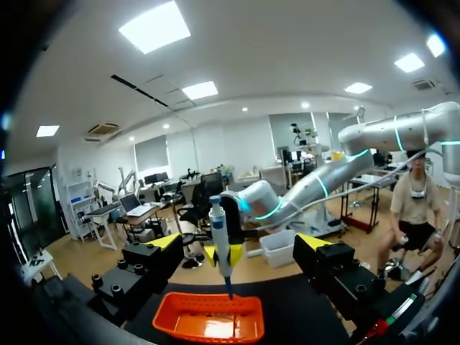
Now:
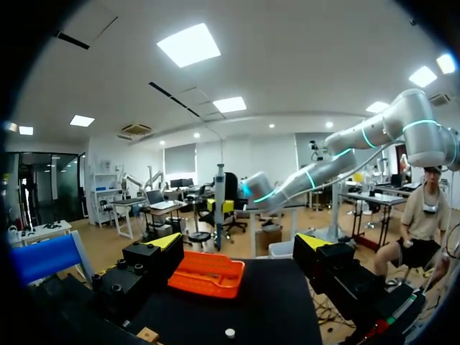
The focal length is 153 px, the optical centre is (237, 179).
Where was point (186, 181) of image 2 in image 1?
[160, 175]
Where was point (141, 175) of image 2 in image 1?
[114, 177]
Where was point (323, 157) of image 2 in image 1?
[305, 140]
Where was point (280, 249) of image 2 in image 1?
[273, 242]
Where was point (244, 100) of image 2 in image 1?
[216, 84]
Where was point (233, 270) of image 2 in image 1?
[246, 306]
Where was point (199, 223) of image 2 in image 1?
[181, 223]
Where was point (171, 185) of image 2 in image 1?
[146, 182]
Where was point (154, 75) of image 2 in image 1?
[117, 67]
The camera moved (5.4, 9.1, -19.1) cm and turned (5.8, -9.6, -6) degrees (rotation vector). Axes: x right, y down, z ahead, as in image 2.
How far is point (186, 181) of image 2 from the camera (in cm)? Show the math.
Same point in image 1: (160, 175)
Lens distortion: too large to triangulate
Estimated depth ≈ 563.2 cm
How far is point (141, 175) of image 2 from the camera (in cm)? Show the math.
Same point in image 1: (114, 177)
Lens distortion: too large to triangulate
Estimated depth ≈ 484.9 cm
